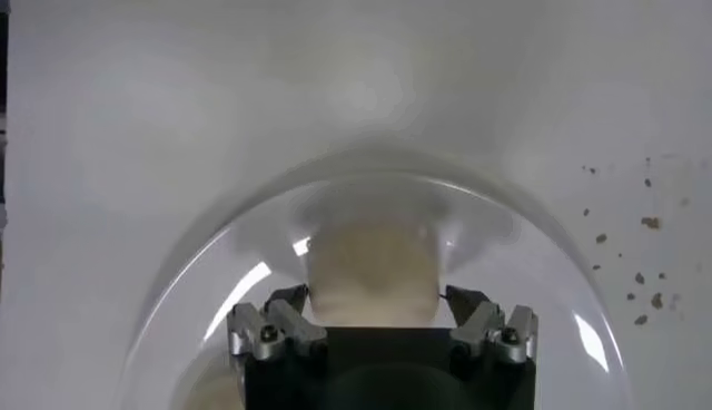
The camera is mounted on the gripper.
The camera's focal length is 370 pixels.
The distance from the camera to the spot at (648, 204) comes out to 10.3 inches.
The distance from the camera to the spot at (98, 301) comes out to 9.2 inches.
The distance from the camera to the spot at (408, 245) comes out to 9.6 inches.
